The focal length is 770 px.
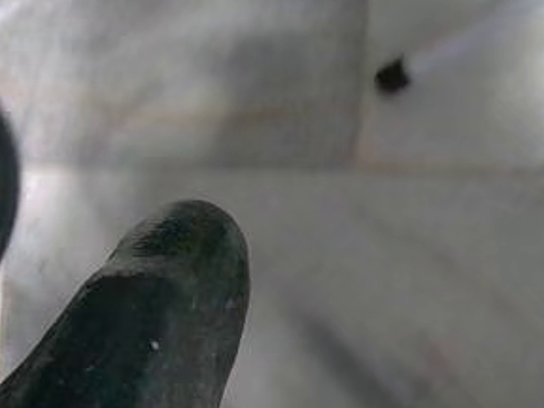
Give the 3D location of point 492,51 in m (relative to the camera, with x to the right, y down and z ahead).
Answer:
(0.206, -0.142, 0.699)

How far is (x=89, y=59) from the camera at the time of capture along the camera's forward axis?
75.0 centimetres

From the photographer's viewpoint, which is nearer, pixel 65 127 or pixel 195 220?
pixel 195 220

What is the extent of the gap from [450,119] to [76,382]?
0.653 metres

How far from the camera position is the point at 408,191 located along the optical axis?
0.676 metres

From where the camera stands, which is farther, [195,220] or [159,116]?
[159,116]

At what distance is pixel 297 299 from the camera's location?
667 mm

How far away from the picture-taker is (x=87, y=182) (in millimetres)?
722

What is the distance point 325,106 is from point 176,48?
154mm

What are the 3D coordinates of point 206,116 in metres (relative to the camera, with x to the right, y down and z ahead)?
(-0.058, -0.080, 0.719)

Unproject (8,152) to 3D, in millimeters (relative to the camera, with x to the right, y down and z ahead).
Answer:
(-235, -47, 734)

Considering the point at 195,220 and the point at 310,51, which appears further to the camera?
the point at 310,51

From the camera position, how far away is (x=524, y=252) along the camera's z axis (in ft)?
2.146

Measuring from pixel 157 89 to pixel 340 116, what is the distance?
17.3 centimetres

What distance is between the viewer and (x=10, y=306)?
2.316 feet

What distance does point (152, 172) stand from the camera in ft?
2.345

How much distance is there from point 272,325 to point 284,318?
0.038ft

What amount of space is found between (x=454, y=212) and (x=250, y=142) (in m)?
0.194

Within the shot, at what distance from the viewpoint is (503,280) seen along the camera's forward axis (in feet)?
2.132

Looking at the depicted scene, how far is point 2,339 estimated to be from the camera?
700 mm

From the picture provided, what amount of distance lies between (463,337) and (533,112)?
0.709 ft
